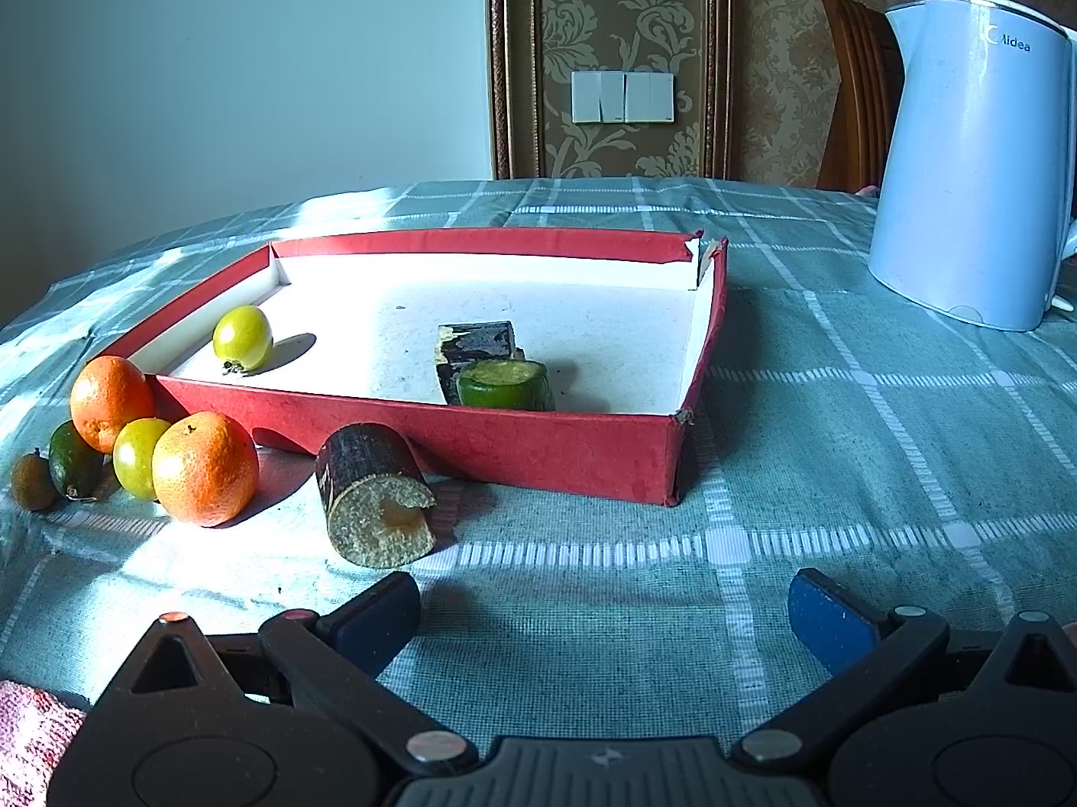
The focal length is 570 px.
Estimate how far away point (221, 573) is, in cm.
15.6
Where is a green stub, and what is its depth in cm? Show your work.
Position in the image: (506, 384)
Edges: (457, 385), (549, 385)
Apparent size = 549 - 457 = 92 px
Actual size ~ 3.1 cm
Distance from the camera = focal length * actual size / apparent size = 570 * 3.1 / 92 = 19.2 cm
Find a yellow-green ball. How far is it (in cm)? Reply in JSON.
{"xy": [138, 456], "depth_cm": 16.9}
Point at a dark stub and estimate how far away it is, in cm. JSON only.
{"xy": [478, 340], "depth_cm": 21.1}
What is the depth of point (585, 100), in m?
0.795
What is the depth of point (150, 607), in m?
0.140
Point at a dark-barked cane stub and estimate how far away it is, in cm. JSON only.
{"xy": [373, 489], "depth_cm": 14.9}
